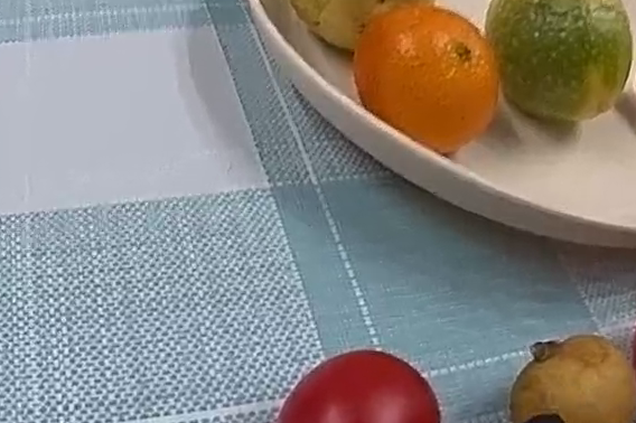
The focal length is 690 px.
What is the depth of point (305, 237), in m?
0.188
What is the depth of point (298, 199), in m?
0.197
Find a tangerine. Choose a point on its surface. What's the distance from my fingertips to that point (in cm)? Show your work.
Where the fingertips would meet: at (216, 394), depth: about 13.1 cm
Tangerine: at (426, 66), depth: about 18.1 cm
Ahead = object depth - fingertip depth = 18.1 - 13.1 = 5.0 cm
Right of the fingertips: about 5.8 cm
Down from the fingertips: about -7.6 cm
Total distance = sqrt(ahead^2 + right^2 + down^2) = sqrt(5.0^2 + 5.8^2 + (-7.6)^2) = 10.8 cm
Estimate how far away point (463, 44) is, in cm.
18.3
